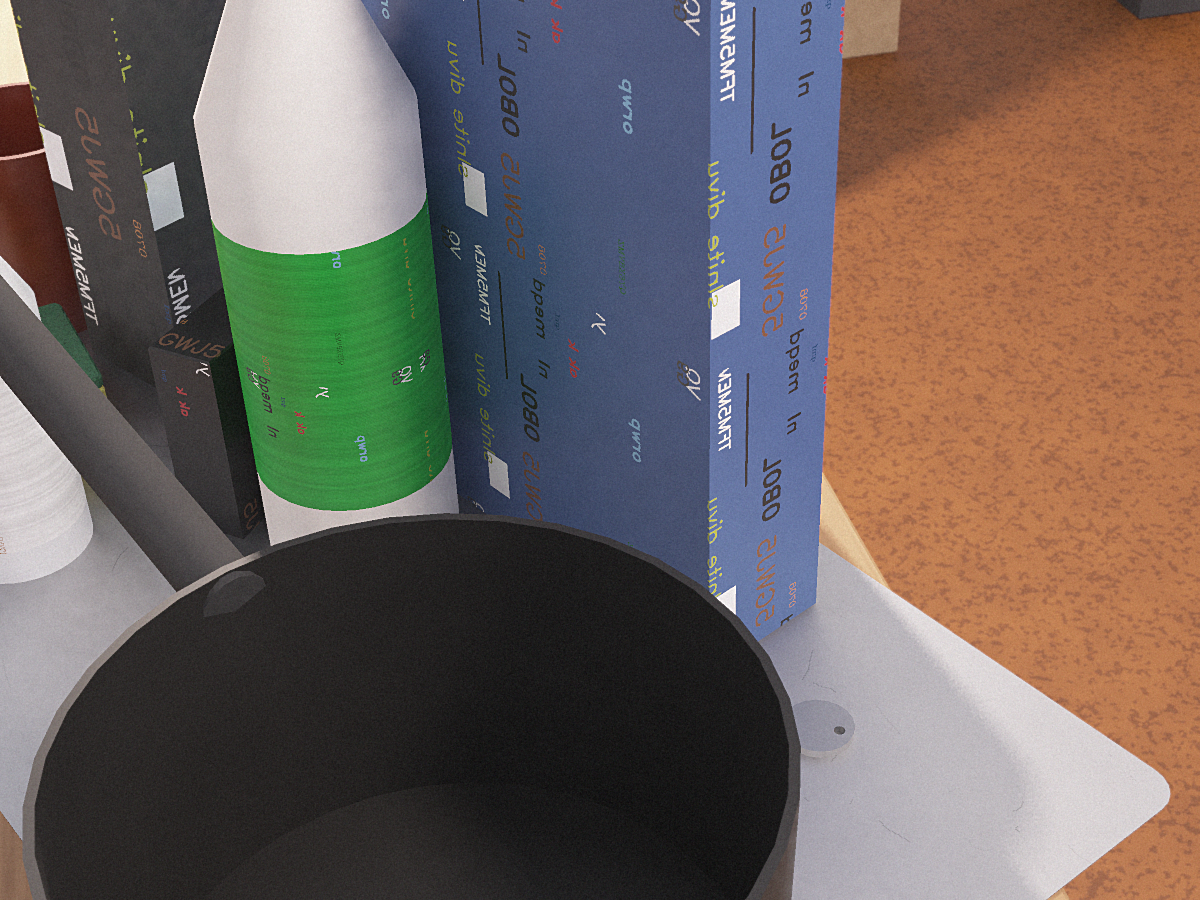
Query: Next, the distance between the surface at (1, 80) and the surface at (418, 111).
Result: approx. 22.1 inches
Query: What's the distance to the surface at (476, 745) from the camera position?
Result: approx. 23.9 inches
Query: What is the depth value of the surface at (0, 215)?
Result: approx. 31.9 inches
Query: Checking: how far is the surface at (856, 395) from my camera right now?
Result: approx. 85.2 inches
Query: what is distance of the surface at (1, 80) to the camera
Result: approx. 43.1 inches
